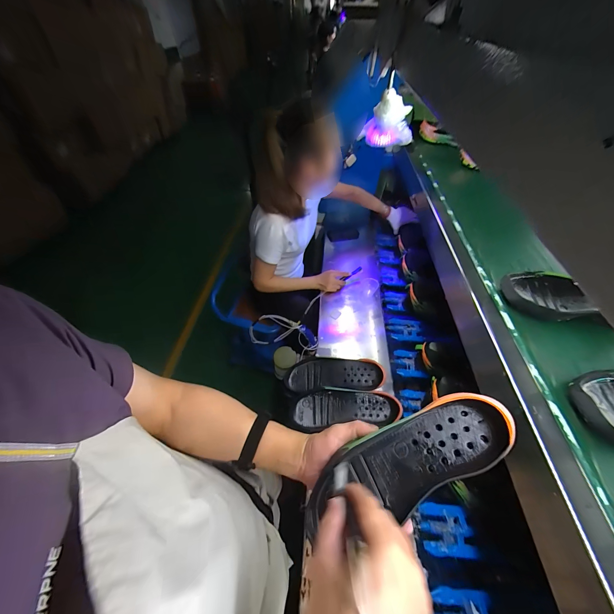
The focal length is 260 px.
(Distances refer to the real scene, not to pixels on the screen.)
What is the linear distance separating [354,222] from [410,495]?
139.2 centimetres

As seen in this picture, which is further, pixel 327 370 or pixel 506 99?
pixel 506 99

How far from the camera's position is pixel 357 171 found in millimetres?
1259

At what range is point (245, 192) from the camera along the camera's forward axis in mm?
1949

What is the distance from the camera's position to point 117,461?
8.21 inches

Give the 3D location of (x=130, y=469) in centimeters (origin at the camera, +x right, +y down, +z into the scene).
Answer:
(-14.6, 13.4, 21.3)

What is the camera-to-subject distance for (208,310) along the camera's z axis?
1.750 metres

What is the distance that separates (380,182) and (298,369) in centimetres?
106.9

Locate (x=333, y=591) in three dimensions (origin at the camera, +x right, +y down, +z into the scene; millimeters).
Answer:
(19, 203, 184)

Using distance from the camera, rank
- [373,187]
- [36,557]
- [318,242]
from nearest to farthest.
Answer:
[36,557] < [373,187] < [318,242]

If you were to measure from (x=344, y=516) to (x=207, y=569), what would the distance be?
0.117m

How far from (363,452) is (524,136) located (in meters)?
1.322

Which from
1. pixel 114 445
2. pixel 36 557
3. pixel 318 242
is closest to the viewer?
pixel 36 557

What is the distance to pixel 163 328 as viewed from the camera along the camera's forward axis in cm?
179.0

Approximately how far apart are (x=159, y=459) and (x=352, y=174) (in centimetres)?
135.3

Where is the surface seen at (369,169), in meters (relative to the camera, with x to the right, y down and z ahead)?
(0.302, -0.665, 1.248)

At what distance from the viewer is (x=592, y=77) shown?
0.892m

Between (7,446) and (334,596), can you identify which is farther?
(334,596)

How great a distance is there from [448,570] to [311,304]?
0.828 meters

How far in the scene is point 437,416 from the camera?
1.129 feet

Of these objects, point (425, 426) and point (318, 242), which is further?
point (318, 242)

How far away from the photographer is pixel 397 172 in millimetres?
1261

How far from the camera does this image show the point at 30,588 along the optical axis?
13.8cm
